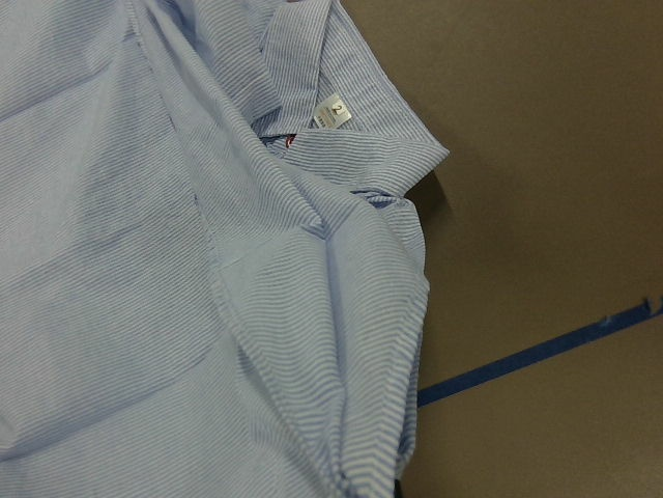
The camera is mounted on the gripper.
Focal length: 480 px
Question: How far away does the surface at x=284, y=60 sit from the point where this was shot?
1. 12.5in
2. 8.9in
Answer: 1.

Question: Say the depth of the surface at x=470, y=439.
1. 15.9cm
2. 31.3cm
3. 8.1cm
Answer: 2.

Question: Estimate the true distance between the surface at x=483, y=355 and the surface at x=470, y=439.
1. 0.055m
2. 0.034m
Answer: 1.

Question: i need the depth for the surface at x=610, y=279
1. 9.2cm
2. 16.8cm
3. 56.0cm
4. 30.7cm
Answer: 4.

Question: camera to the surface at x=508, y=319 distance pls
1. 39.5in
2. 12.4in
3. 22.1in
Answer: 2.

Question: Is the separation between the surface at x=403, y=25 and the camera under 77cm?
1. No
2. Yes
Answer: 2.

